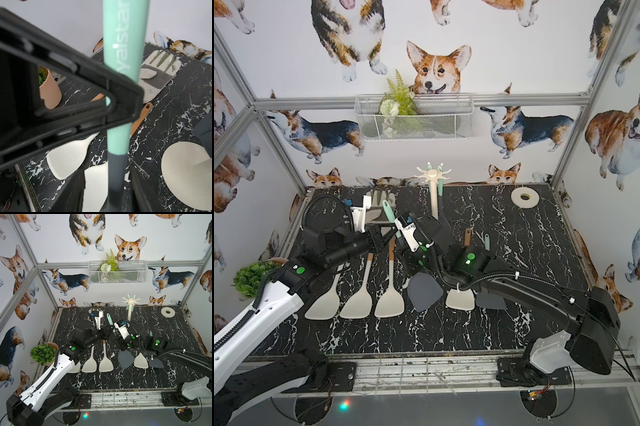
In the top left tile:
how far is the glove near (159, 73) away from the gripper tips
44.6 cm

